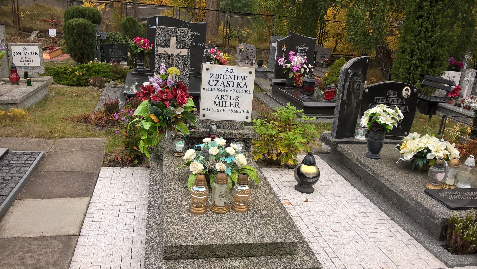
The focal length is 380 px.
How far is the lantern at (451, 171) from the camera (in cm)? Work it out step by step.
Edge pixels: (453, 157), (447, 188)
Actual size ≈ 25.2 cm
Apparent size = √((453 − 447)² + (188 − 157)²) = 32 px
Depth = focal length × actual size ÷ apparent size = 380 × 25.2 ÷ 32 = 299.2 cm
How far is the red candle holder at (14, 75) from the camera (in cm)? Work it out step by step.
Edge pixels: (13, 63), (13, 85)
Actual size ≈ 32.4 cm
Apparent size = 85 − 63 = 22 px
Depth = focal length × actual size ÷ apparent size = 380 × 32.4 ÷ 22 = 559.6 cm
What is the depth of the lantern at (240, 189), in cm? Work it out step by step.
Edge pixels: (243, 171), (239, 212)
Actual size ≈ 24.9 cm
Apparent size = √((243 − 239)² + (212 − 171)²) = 41 px
Depth = focal length × actual size ÷ apparent size = 380 × 24.9 ÷ 41 = 230.8 cm
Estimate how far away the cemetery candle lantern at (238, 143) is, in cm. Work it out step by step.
Edge pixels: (237, 134), (243, 153)
Actual size ≈ 16.9 cm
Apparent size = √((243 − 237)² + (153 − 134)²) = 20 px
Depth = focal length × actual size ÷ apparent size = 380 × 16.9 ÷ 20 = 321.1 cm
